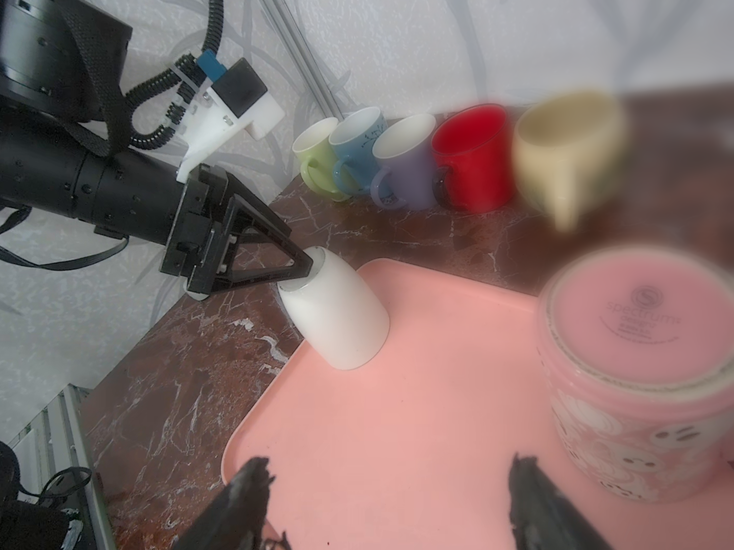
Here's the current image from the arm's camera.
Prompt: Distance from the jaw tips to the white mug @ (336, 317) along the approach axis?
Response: Looking down the gripper's axis, the fingertips are behind the white mug @ (336, 317) by 0.21 m.

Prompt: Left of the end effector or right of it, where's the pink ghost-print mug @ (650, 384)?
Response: The pink ghost-print mug @ (650, 384) is positioned to the gripper's right.

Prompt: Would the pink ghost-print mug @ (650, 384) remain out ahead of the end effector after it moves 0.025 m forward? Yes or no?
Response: yes

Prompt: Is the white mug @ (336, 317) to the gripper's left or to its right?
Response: Measured against the claw, the white mug @ (336, 317) lies left.

